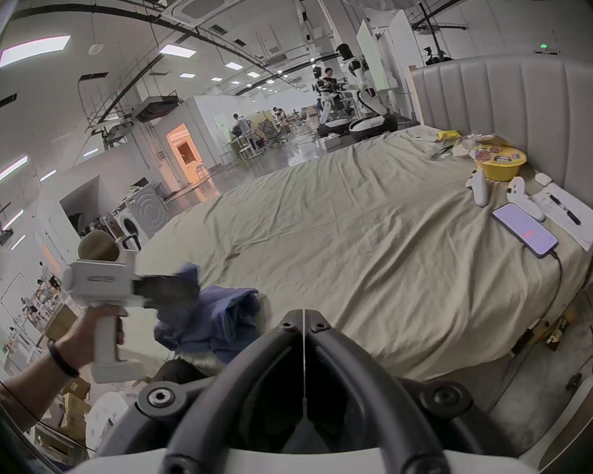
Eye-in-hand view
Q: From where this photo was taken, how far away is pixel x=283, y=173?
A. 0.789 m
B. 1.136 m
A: B
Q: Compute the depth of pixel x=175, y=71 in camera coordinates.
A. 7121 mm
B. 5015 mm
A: B
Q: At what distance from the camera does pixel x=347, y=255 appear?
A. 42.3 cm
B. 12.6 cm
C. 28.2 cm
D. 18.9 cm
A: A
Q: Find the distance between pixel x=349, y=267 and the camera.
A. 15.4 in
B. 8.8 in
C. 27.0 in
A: A
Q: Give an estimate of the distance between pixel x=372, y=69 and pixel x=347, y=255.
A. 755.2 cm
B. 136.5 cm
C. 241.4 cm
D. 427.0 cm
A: D
